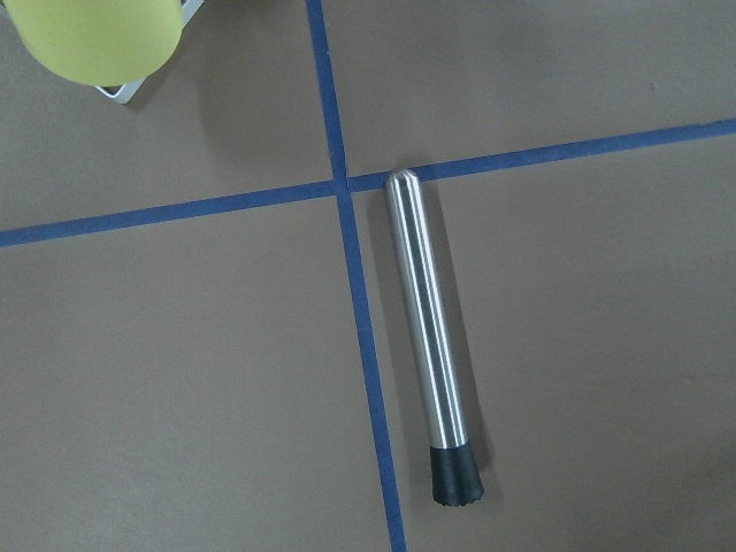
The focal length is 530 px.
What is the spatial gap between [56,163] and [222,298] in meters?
0.137

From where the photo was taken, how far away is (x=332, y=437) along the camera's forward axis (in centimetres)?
35.3

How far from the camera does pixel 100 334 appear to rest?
1.145ft

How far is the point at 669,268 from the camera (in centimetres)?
35.0

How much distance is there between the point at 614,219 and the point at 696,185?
0.057 metres

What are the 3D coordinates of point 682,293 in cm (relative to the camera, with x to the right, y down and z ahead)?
(20.6, 1.0, 35.0)

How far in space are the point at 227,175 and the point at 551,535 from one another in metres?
0.320

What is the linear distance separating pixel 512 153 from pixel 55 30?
0.843 feet

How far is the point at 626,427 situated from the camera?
35.4cm

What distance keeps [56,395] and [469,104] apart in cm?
32.9

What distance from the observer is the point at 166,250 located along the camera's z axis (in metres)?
0.347

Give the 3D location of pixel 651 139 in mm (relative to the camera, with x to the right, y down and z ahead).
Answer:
(183, -90, 346)

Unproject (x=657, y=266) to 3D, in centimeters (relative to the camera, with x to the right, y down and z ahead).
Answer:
(18.9, -0.8, 34.9)

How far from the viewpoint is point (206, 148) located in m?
0.344

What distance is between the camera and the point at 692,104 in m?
0.344

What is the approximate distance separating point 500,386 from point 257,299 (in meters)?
0.170

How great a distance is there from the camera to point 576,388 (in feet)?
1.158

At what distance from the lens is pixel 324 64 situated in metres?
0.342
